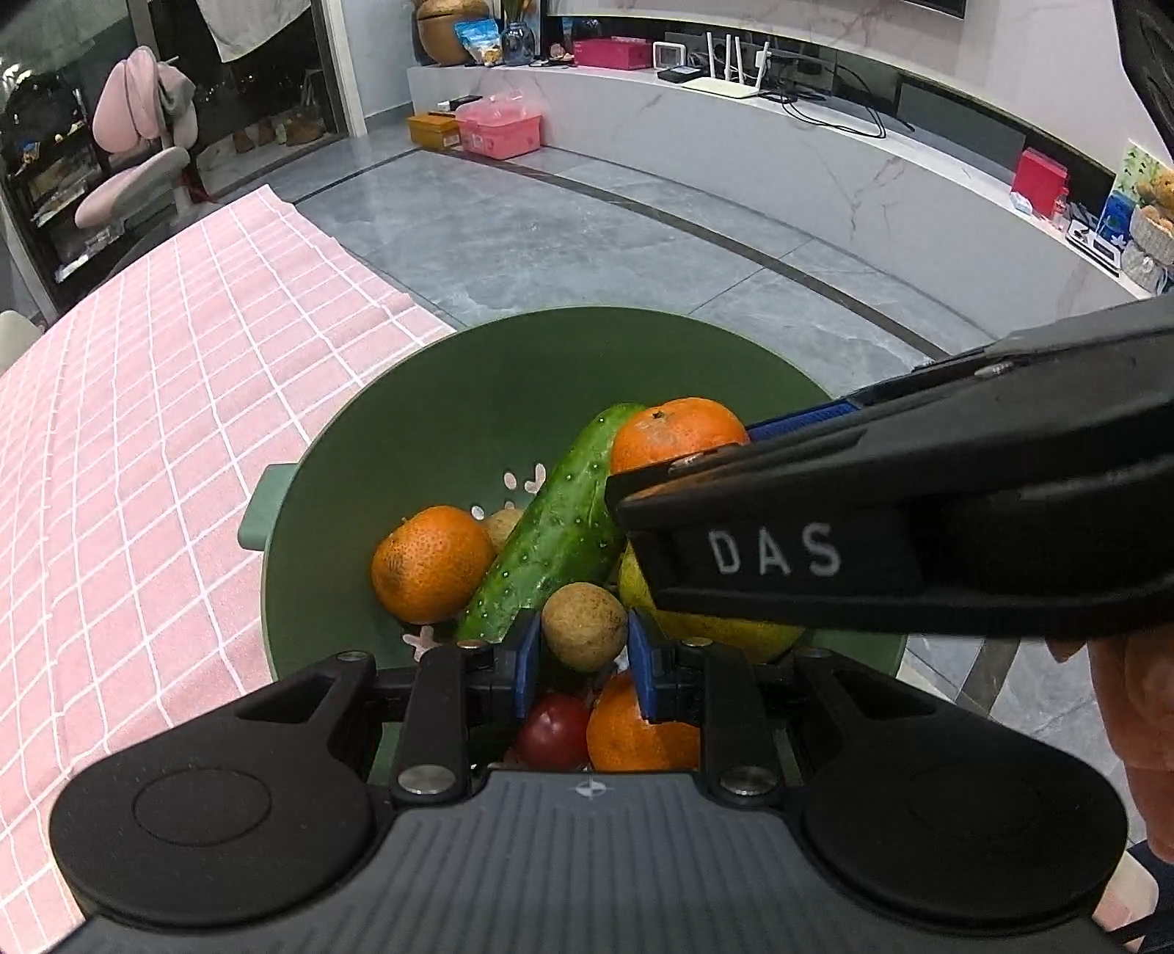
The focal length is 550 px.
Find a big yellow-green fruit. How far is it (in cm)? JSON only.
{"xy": [764, 641], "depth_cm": 15.7}
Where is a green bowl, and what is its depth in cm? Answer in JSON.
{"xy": [491, 402], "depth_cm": 22.3}
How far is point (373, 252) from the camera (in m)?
1.276
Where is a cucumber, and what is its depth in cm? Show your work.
Position in the image: (564, 538)
Endpoints: (527, 508), (615, 562)
Apparent size = √((615 - 527)² + (562 - 508)²) = 103 px
Physical size ≈ 3.6 cm
Distance from the camera = focal length × physical size / apparent size = 550 × 3.6 / 103 = 19.2 cm
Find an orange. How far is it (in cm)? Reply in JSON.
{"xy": [425, 571], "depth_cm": 17.8}
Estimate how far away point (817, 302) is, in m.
1.039
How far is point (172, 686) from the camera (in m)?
0.194
